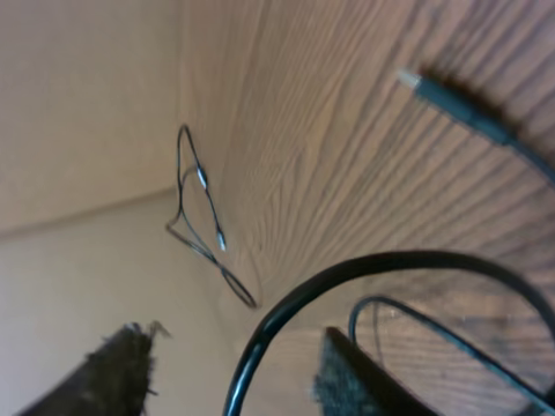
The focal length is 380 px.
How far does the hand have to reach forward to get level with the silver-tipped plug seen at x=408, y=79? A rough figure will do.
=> Along the tool axis, the silver-tipped plug seen at x=408, y=79 sits beyond the tool tip by 0.10 m.
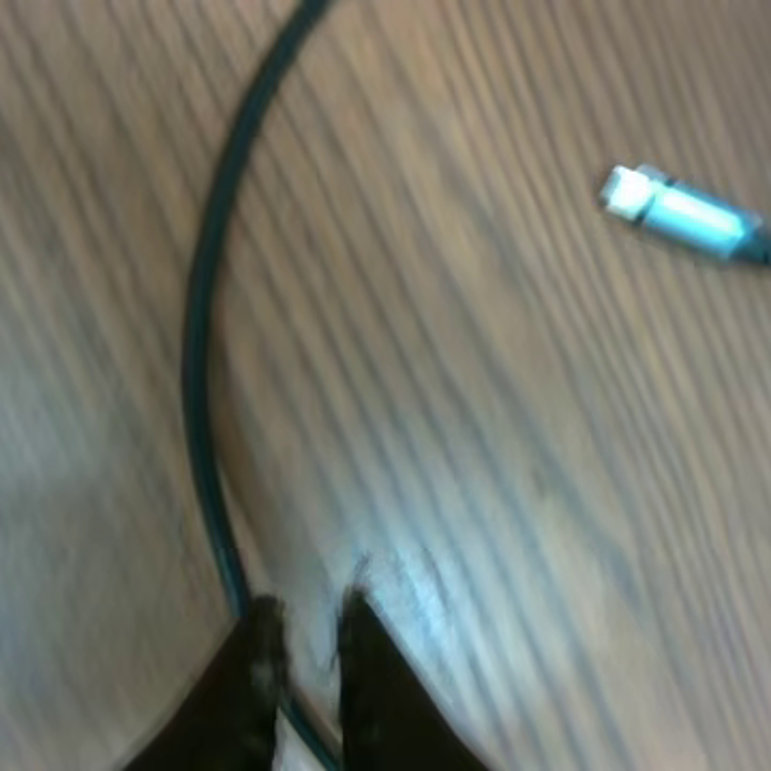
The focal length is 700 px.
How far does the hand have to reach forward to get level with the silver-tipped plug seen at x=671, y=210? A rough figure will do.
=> Along the tool axis, the silver-tipped plug seen at x=671, y=210 sits beyond the tool tip by 0.08 m.
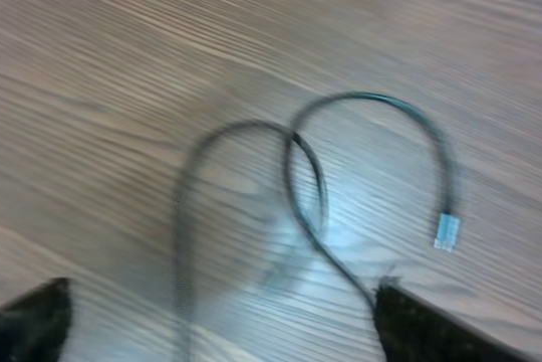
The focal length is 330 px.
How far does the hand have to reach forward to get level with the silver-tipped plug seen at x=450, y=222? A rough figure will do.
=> Along the tool axis, the silver-tipped plug seen at x=450, y=222 sits beyond the tool tip by 0.15 m.
